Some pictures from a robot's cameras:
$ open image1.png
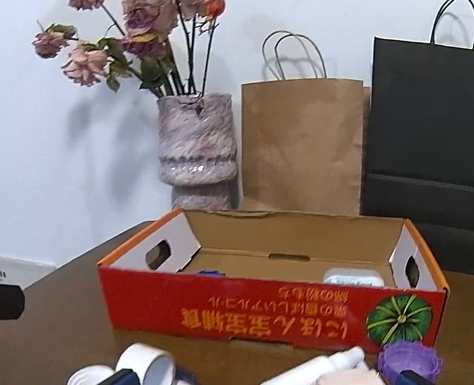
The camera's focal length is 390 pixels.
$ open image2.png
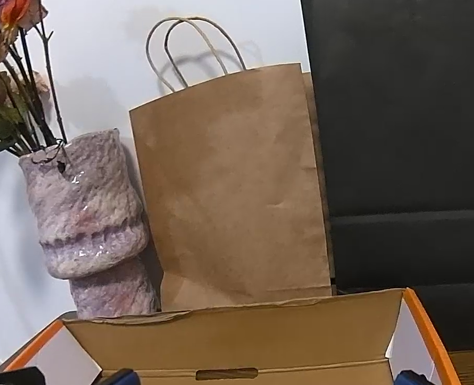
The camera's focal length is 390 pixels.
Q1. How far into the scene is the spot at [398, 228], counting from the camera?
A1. about 29.6 centimetres

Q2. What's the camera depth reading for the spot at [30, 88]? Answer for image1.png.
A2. about 89.8 centimetres

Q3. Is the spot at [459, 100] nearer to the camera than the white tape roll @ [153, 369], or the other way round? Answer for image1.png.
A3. the white tape roll @ [153, 369]

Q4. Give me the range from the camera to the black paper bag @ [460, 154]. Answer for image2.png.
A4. about 27.1 centimetres

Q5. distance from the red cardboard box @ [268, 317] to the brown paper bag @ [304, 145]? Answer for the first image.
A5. about 34.2 centimetres

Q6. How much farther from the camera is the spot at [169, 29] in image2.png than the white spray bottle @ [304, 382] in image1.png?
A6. 16.9 centimetres

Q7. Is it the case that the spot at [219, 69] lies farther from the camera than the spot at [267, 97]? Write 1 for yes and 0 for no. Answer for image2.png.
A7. 1

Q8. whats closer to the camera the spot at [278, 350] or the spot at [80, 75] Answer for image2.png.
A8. the spot at [278, 350]

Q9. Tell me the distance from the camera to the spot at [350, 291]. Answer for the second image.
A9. about 31.6 centimetres

